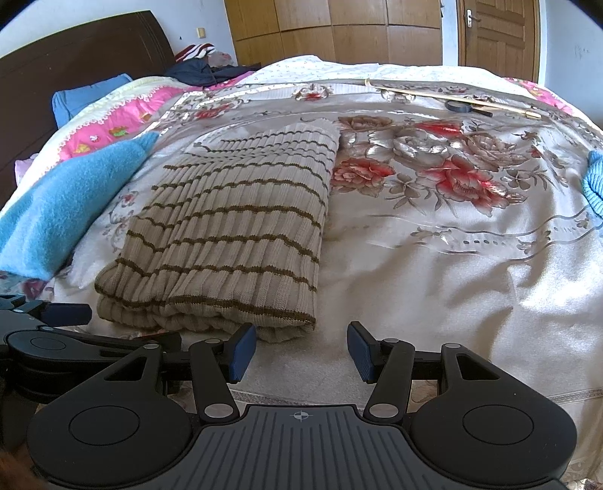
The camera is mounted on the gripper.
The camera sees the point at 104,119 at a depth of 60.7 cm.
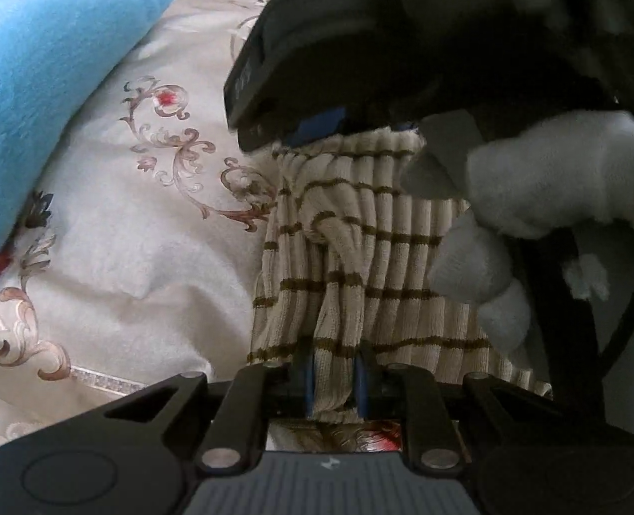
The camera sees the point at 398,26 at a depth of 6.9 cm.
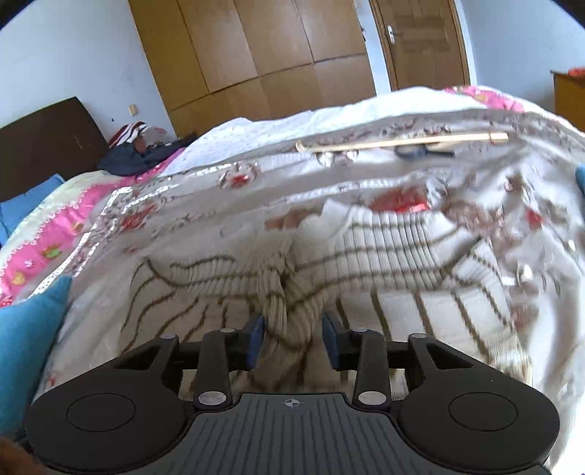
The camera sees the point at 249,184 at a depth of 52.5 cm.
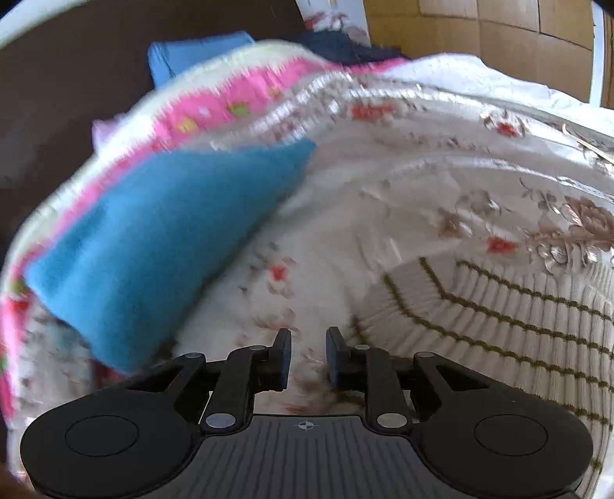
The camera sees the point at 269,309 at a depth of 22.9 cm.
